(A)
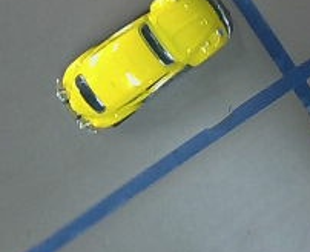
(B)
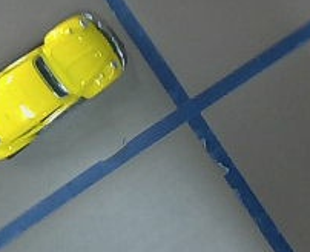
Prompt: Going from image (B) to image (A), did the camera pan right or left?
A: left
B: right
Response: A: left

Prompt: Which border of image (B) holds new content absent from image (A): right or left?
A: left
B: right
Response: B: right

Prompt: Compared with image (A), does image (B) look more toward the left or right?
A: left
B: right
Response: B: right

